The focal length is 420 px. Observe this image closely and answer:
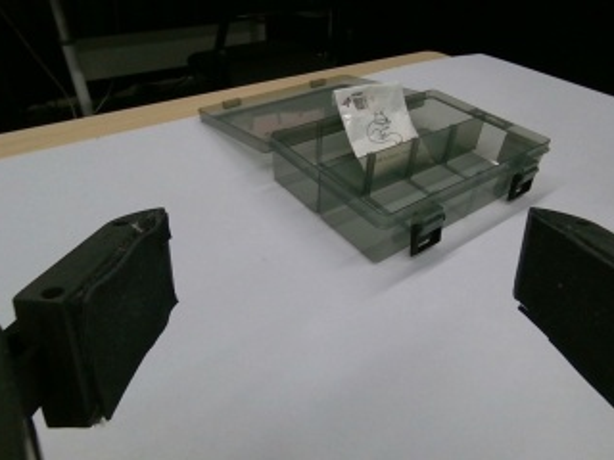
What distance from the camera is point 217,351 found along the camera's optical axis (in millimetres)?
219

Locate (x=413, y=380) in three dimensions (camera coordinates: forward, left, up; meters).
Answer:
(0.210, -0.054, -0.077)

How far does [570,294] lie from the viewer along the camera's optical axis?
0.262 ft

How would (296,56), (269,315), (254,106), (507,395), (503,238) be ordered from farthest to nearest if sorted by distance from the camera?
(296,56), (254,106), (503,238), (269,315), (507,395)

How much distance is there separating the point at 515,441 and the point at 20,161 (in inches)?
16.07

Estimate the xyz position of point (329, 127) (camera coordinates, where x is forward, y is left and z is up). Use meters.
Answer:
(0.362, -0.019, 0.089)

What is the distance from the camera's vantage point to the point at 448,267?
0.905 ft

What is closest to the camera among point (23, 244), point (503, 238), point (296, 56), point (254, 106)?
point (23, 244)

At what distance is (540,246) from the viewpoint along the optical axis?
0.088 m

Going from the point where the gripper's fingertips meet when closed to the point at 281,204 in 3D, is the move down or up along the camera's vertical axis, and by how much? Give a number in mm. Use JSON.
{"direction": "up", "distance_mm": 22}

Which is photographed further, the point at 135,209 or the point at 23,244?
the point at 135,209

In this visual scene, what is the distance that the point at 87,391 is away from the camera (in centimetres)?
6.5

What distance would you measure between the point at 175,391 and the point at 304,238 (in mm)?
132

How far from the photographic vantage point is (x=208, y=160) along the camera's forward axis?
0.373 m

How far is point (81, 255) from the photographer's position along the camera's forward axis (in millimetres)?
75

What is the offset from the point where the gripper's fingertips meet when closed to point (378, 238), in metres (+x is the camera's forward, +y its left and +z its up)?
(0.153, -0.033, -0.003)

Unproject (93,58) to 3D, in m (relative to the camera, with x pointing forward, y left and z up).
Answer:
(1.502, 0.765, 0.615)

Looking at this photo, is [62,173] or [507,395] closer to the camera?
[507,395]

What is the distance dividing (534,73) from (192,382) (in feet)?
2.097

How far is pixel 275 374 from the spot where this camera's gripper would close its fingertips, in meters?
0.125

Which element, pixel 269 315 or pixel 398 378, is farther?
pixel 269 315

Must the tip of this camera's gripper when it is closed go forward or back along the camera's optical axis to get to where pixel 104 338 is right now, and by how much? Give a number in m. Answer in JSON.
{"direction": "back", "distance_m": 0.043}

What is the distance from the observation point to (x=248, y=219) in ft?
1.012

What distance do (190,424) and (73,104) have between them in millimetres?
1832

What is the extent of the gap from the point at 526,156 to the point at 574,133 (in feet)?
0.601

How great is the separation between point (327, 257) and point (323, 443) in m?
0.122

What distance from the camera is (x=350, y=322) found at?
237mm
